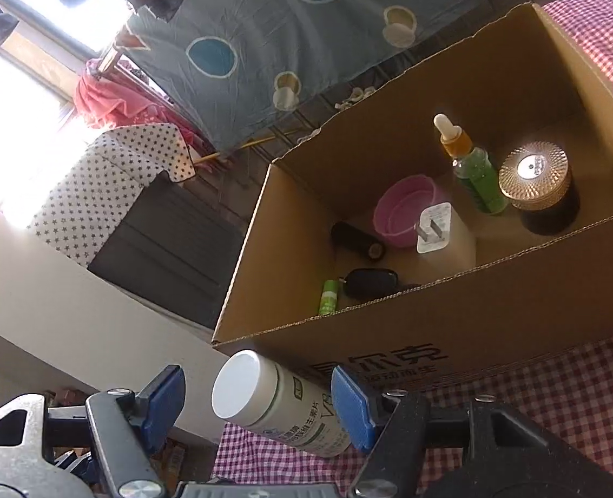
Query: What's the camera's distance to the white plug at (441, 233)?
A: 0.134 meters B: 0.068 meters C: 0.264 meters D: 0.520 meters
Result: C: 0.264 meters
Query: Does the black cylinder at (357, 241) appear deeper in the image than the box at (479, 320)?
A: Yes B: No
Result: A: Yes
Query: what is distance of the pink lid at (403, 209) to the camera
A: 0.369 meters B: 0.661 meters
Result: A: 0.369 meters
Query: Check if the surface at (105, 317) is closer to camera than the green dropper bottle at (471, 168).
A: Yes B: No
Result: B: No
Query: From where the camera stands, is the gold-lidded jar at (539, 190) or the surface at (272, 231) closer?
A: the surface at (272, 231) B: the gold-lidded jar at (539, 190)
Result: B: the gold-lidded jar at (539, 190)
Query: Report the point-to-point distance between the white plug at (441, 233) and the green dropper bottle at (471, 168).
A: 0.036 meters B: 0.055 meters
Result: B: 0.055 meters
